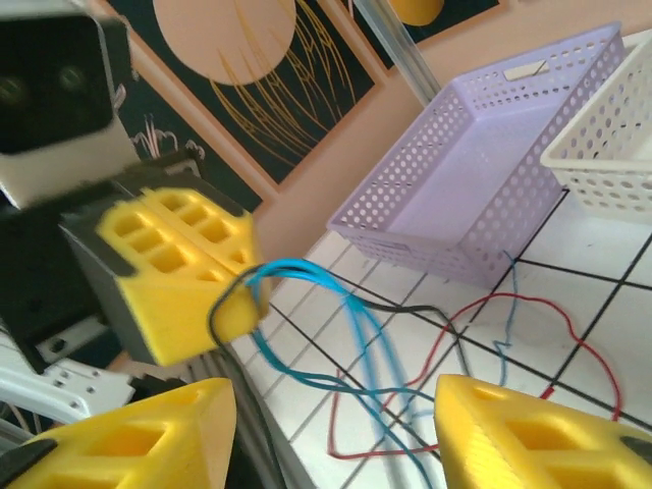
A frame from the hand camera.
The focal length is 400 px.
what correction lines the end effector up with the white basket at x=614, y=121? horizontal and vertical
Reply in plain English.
Needs 27.4 cm to the right and 1.1 cm up to point at the white basket at x=614, y=121.
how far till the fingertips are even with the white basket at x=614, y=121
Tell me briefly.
Roughly 33.0 cm.
